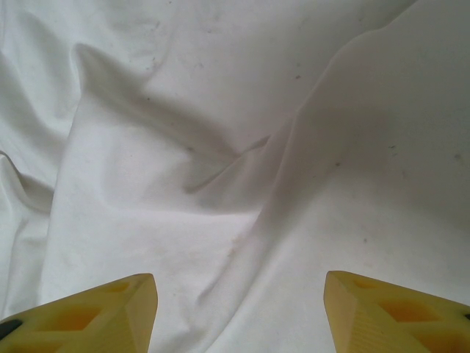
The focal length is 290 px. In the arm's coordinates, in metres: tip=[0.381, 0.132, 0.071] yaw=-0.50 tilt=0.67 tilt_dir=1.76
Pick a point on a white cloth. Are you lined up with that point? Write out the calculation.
White cloth: pixel (233, 150)
Spot straight below the gripper: (289, 253)
Offset right in the image ≈ -0.029 m
Offset up in the image ≈ 0.054 m
Image right, in the arm's axes = (cos(yaw), sin(yaw)) = (cos(-0.50), sin(-0.50)) = (0.878, -0.479)
Image up, in the arm's axes = (-sin(yaw), cos(yaw)) = (0.479, 0.878)
Move = offset right * image right + offset up * image up = -0.029 * (0.878, -0.479) + 0.054 * (0.479, 0.878) = (0.000, 0.061) m
Target = tip + move = (0.381, 0.132) + (0.000, 0.061) = (0.381, 0.193) m
Length of the move = sqrt(0.000^2 + 0.061^2) = 0.061 m
Lined up (within 0.02 m)? 0.061 >= 0.02, so no
